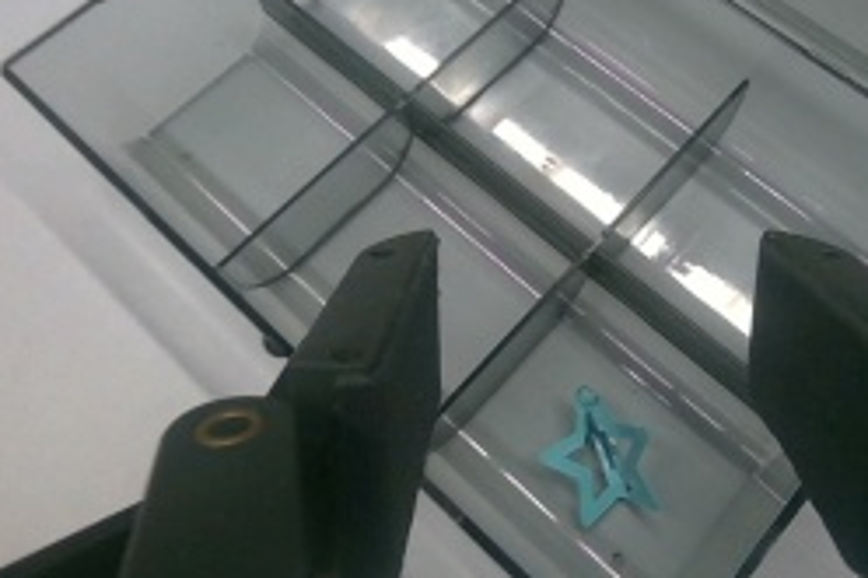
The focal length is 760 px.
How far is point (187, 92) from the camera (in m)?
0.21
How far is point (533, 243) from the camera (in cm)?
19.2
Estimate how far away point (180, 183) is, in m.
0.20
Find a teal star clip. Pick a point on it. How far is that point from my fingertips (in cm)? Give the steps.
Where the fingertips would meet: pixel (576, 300), depth ~ 11.2 cm
Teal star clip: pixel (614, 439), depth ~ 17.3 cm
Forward = object depth - fingertip depth = 17.3 - 11.2 = 6.1 cm
Right of the fingertips ~ 1.4 cm
Down from the fingertips ~ 3.6 cm
Distance = sqrt(forward**2 + right**2 + down**2) = sqrt(6.1**2 + 1.4**2 + 3.6**2) = 7.2 cm
